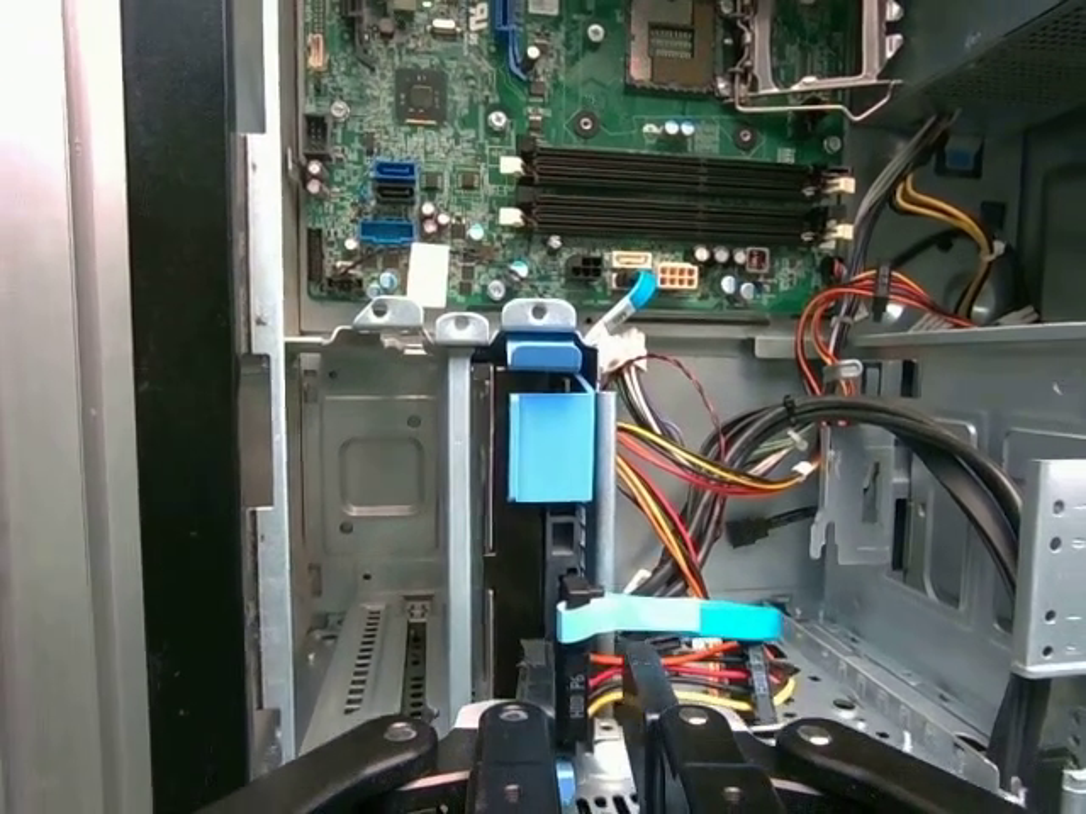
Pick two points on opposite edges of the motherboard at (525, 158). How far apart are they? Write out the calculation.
Actual size ≈ 24.1 cm
Endpoints: (304, 158), (839, 158)
Size in the image = 839 − 304 = 535 px
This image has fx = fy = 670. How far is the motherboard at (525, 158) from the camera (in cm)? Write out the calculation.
Distance = focal length × actual size ÷ size in the image = 670 × 24.1 ÷ 535 = 30.2 cm
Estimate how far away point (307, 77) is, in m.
0.273
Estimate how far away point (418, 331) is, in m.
0.156
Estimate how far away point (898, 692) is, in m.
0.243
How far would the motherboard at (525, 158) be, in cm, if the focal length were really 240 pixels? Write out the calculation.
Distance = focal length × actual size ÷ size in the image = 240 × 24.1 ÷ 535 = 10.8 cm
